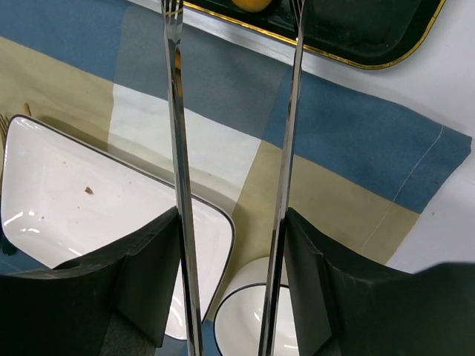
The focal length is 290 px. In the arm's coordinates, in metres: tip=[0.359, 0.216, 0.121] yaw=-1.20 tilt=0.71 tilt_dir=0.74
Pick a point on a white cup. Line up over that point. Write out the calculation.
White cup: at (238, 318)
Going straight down, the gripper lands at: (272, 175)
Error right in the image: about -0.023 m
Error up in the image: about -0.129 m
Image right, in the arm's axes = (cos(yaw), sin(yaw)) = (cos(-1.20), sin(-1.20)) = (0.362, -0.932)
Image up, in the arm's axes = (-sin(yaw), cos(yaw)) = (0.932, 0.362)
Move = error right * image right + error up * image up = -0.023 * (0.362, -0.932) + (-0.129) * (0.932, 0.362) = (-0.129, -0.025) m
Target = tip + move = (0.359, 0.216) + (-0.129, -0.025) = (0.230, 0.191) m
Length of the move = sqrt((-0.129)^2 + (-0.025)^2) = 0.131 m
Lined up already (within 0.02 m)? 0.131 >= 0.02, so no
